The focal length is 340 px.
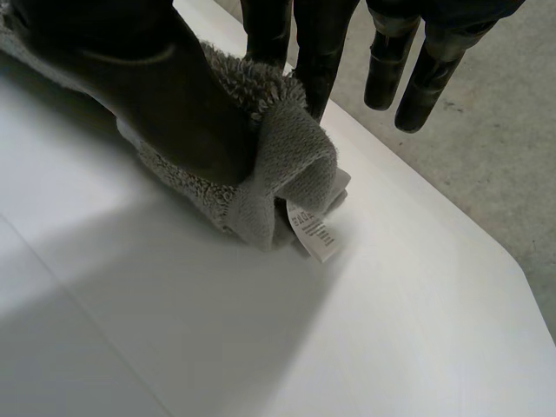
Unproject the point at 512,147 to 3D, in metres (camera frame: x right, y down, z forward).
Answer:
(0.346, -0.085, 0.492)

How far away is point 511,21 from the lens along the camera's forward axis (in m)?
0.457

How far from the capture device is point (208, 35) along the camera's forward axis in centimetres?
45.0

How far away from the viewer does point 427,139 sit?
0.542 meters

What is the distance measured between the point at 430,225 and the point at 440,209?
100mm

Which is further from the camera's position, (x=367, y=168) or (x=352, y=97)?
(x=352, y=97)

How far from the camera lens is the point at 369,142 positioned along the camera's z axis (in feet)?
1.719

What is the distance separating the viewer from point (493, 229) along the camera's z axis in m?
0.532

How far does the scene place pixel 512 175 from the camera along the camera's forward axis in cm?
50.1

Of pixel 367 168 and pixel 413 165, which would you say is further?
pixel 413 165

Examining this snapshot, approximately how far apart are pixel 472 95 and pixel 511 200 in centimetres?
16.8

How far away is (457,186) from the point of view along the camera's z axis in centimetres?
54.0

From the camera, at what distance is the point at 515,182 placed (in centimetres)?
50.2

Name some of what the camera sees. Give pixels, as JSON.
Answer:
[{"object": "white label", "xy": [313, 235]}]

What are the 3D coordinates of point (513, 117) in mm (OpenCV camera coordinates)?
(340, -125, 482)

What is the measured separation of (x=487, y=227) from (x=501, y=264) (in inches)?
4.10

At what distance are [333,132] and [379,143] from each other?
0.439 ft
